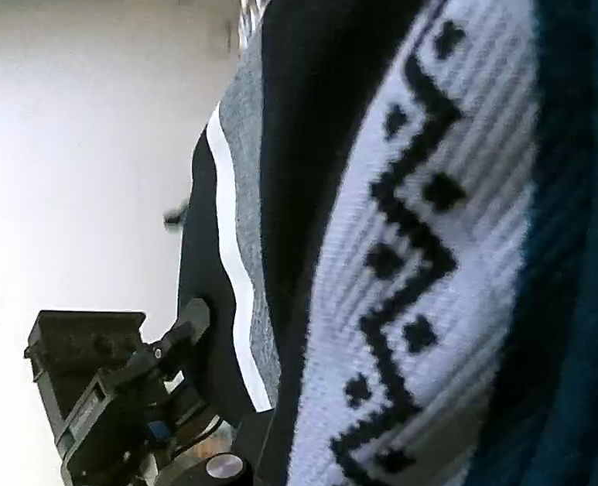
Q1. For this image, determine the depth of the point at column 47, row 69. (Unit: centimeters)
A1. 172.0 cm

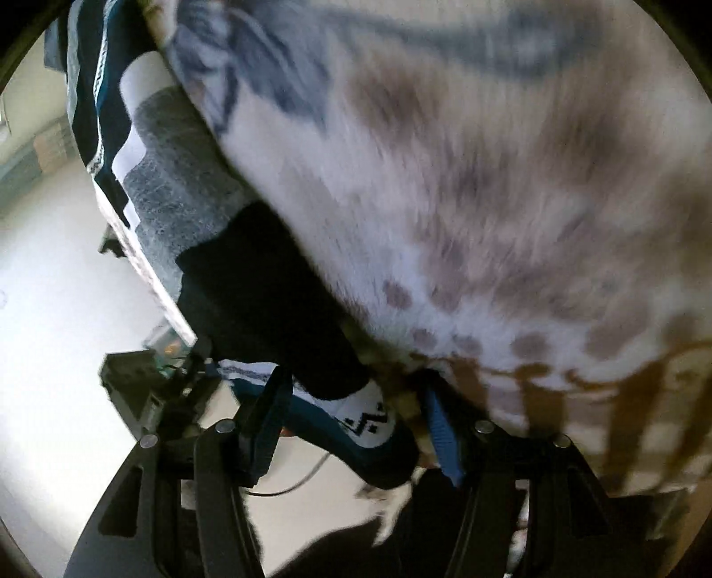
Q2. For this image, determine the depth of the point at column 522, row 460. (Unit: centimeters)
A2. 6.5 cm

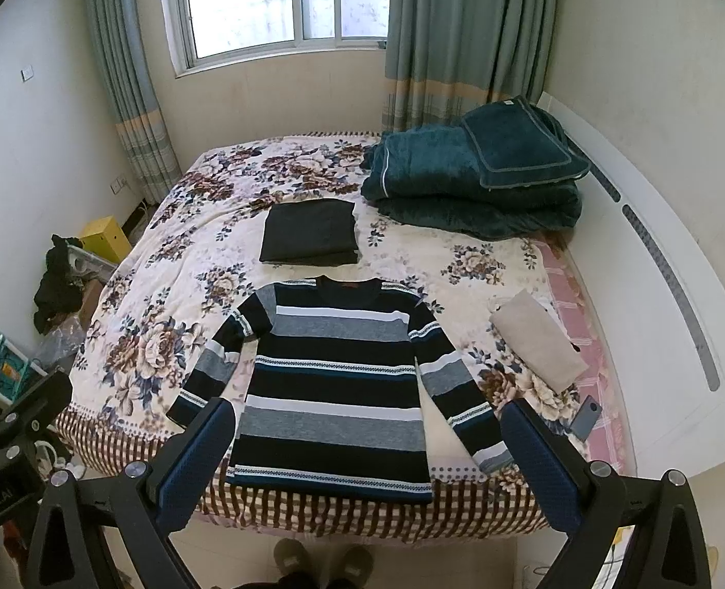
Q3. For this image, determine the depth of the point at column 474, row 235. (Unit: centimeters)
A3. 112.9 cm

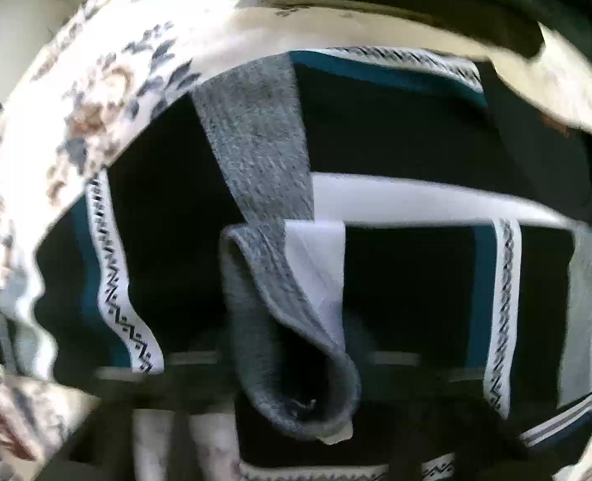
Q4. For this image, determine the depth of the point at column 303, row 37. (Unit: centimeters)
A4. 15.2 cm

